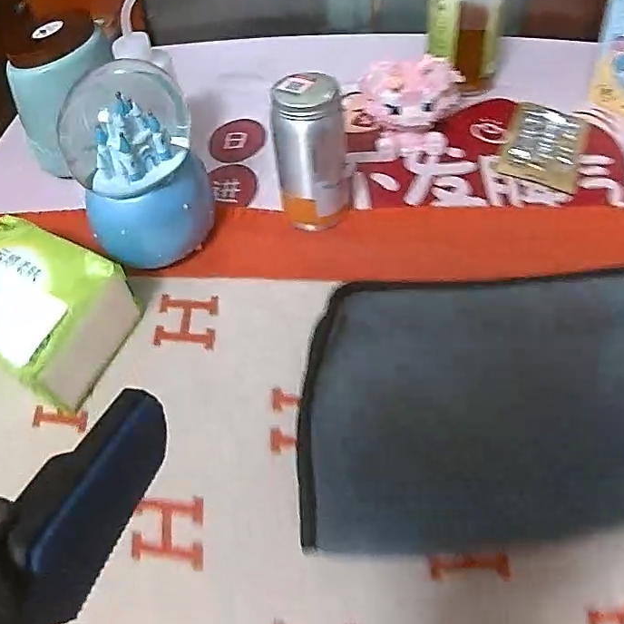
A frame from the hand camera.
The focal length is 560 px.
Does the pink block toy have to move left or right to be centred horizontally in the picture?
Left.
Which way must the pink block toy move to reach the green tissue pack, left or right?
Left.
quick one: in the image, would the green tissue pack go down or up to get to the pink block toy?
Up.
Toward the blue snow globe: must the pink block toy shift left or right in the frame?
Left.
